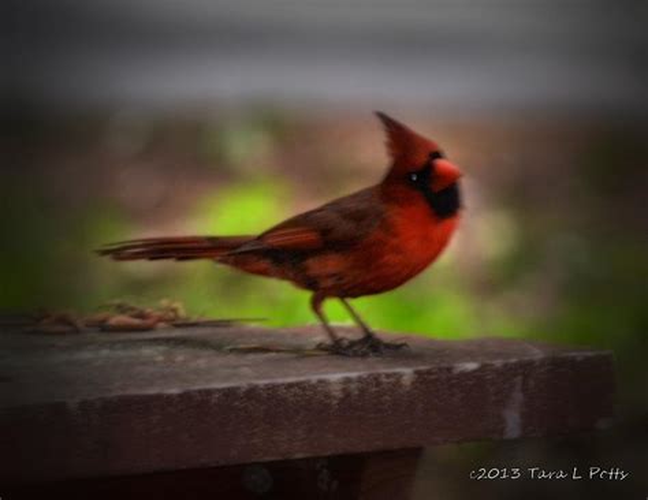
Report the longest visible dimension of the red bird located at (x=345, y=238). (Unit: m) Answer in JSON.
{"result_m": 0.20}

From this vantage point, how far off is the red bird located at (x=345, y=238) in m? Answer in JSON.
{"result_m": 1.32}

